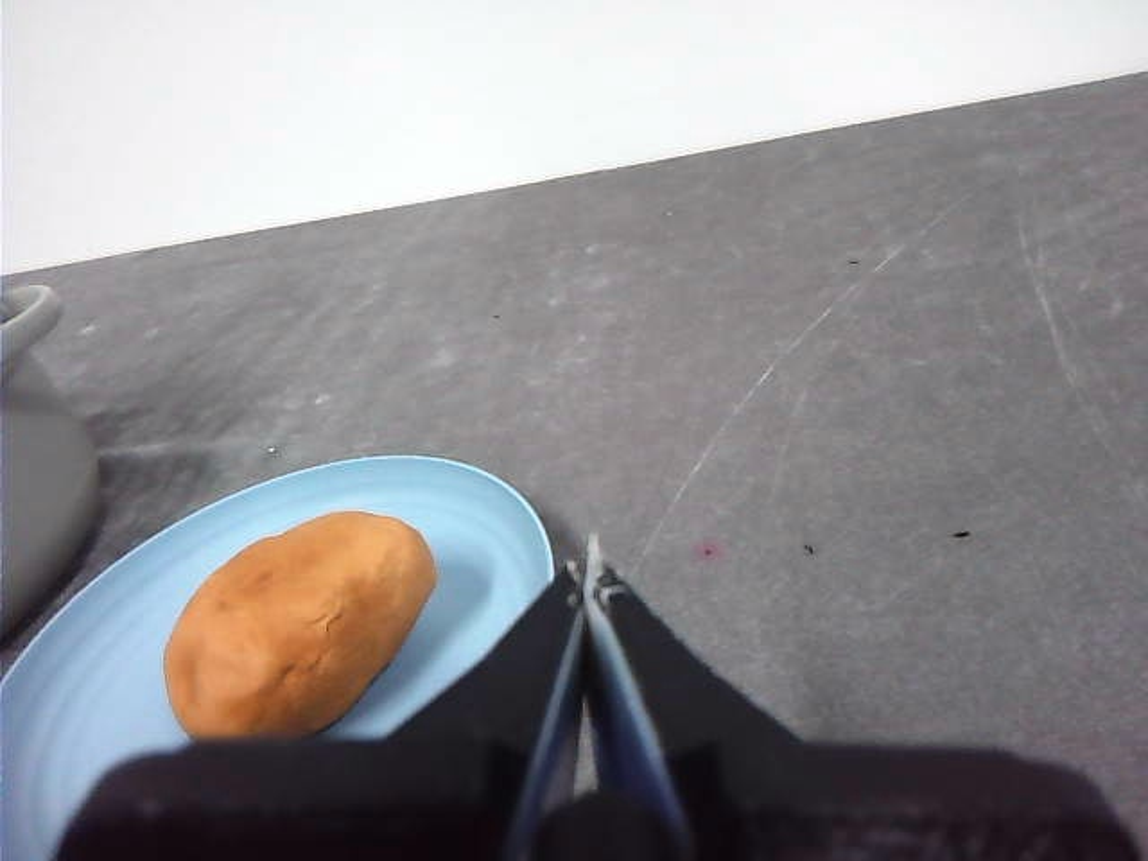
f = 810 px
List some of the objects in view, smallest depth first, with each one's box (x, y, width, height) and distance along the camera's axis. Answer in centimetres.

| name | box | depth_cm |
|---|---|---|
| light blue plate | [0, 456, 554, 405] | 29.9 |
| gray pot | [0, 285, 99, 352] | 34.8 |

